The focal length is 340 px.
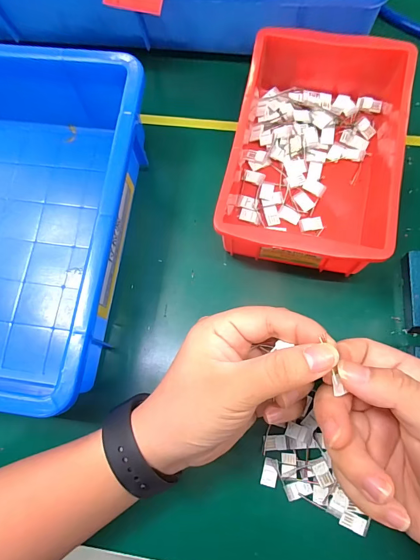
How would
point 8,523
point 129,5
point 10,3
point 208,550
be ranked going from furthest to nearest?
1. point 10,3
2. point 129,5
3. point 208,550
4. point 8,523

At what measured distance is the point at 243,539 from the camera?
0.799 ft

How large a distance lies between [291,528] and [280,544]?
0.047ft

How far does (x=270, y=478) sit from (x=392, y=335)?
6.20 inches

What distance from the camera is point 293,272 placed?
0.31m

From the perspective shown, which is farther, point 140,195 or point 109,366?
point 140,195

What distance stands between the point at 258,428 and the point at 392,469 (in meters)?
0.10

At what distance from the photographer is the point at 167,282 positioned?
0.32 metres

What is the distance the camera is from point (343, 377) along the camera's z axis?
7.14 inches

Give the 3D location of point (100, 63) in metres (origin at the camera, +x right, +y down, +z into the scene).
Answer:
(-0.087, -0.170, 0.290)

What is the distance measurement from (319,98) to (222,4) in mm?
116

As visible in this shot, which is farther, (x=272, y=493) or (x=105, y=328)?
(x=105, y=328)

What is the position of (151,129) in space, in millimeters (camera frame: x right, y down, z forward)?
(-59, -149, 361)

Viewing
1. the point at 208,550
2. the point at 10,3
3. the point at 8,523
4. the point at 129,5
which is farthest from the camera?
the point at 10,3

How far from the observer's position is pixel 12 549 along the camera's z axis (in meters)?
0.19

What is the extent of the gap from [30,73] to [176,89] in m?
0.16

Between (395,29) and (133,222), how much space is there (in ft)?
1.09

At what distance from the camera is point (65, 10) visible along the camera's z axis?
34.8 centimetres

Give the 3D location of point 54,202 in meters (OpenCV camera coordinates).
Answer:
(-0.151, -0.073, 0.339)

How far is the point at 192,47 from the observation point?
36.9 cm

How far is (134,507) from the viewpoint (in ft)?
0.75

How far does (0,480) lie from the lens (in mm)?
208
